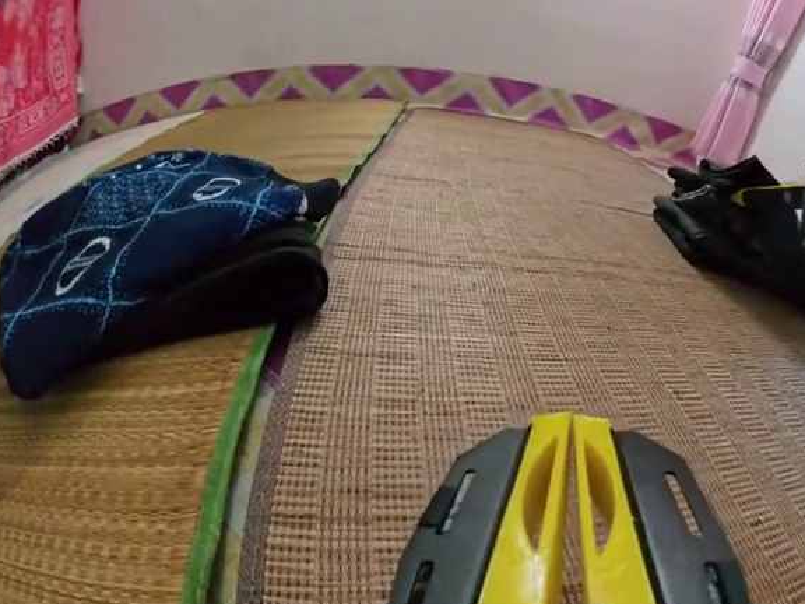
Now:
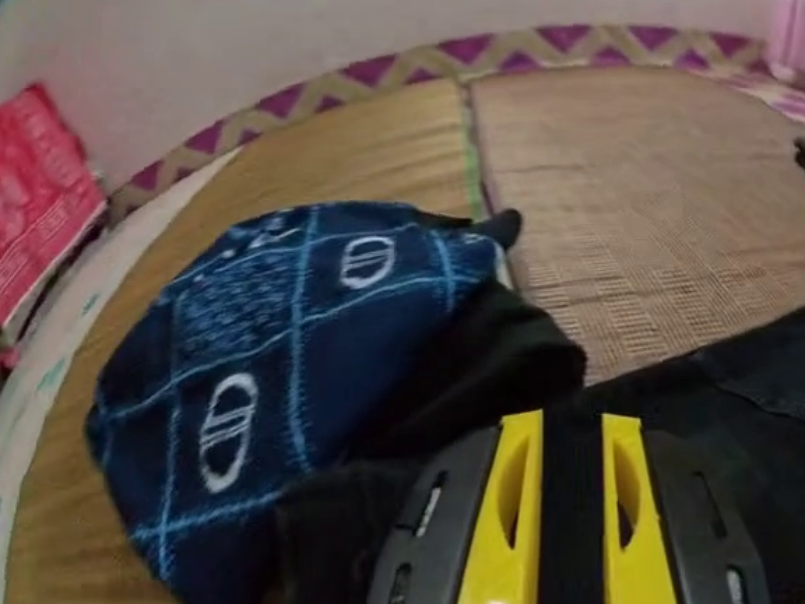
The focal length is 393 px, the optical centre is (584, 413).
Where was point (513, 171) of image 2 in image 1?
[388, 175]
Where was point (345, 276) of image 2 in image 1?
[196, 193]
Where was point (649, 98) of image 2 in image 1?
[555, 154]
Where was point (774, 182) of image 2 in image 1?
[617, 224]
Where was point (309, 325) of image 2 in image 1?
[157, 215]
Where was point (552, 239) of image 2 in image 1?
[375, 220]
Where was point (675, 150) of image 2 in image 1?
[540, 188]
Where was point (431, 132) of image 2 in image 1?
[351, 136]
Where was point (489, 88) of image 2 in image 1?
[425, 118]
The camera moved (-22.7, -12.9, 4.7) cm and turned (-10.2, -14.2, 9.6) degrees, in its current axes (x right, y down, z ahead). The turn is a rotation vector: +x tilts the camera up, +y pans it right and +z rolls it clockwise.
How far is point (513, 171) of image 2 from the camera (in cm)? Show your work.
Match in image 1: (388, 175)
Lens distortion: too large to triangulate
Estimated depth ≈ 72.1 cm
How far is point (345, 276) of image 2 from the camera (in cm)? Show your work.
Match in image 1: (196, 193)
Lens distortion: too large to triangulate
Estimated depth ≈ 32.7 cm
